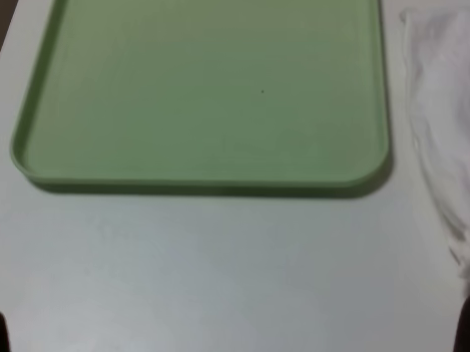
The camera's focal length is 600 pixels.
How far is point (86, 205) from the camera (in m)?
0.40
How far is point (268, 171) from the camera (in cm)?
39.5
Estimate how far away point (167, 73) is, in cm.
44.8
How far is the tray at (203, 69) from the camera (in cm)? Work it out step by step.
Physical span ≈ 25.4 cm
Opposite edges: (33, 77), (384, 77)
Apparent span = 384 - 33 = 351 px
Depth = focal length × physical span / apparent span = 600 × 25.4 / 351 = 43.4 cm
